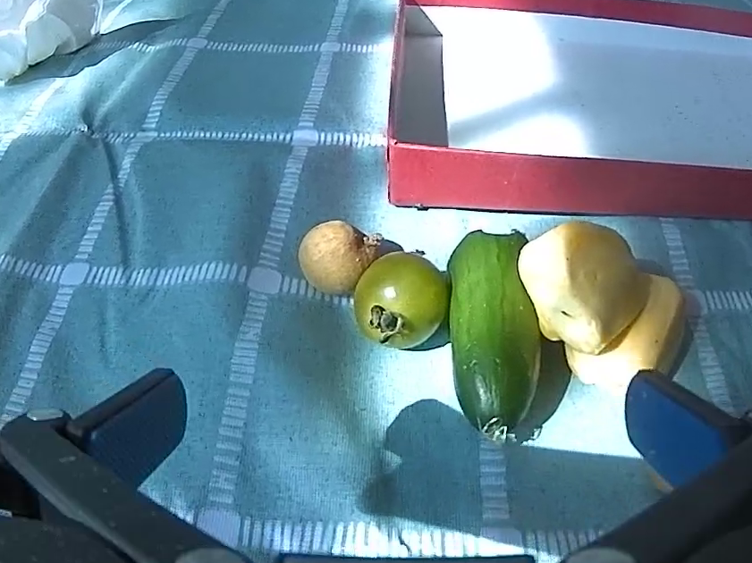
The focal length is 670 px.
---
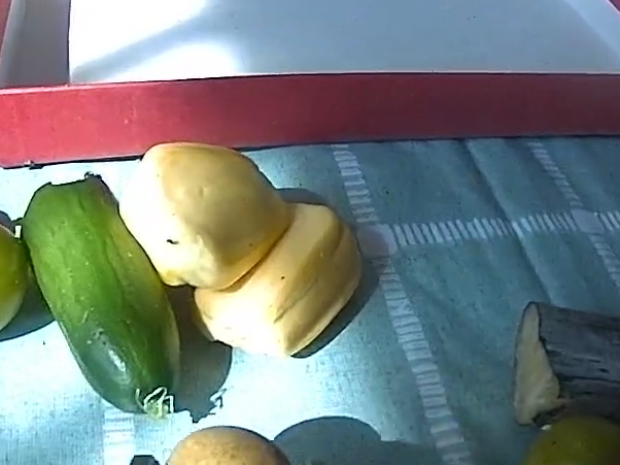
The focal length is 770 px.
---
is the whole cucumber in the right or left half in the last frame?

Left

